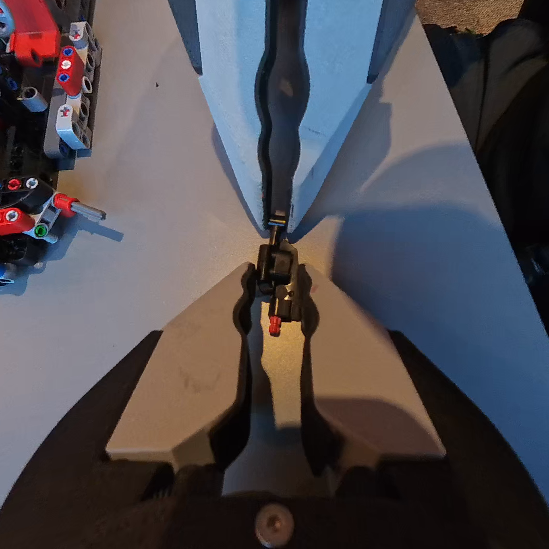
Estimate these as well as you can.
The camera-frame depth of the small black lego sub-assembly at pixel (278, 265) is 0.15 meters.
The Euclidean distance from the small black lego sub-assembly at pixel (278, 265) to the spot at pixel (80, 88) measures 0.14 meters.
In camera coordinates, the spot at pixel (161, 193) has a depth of 0.17 meters.
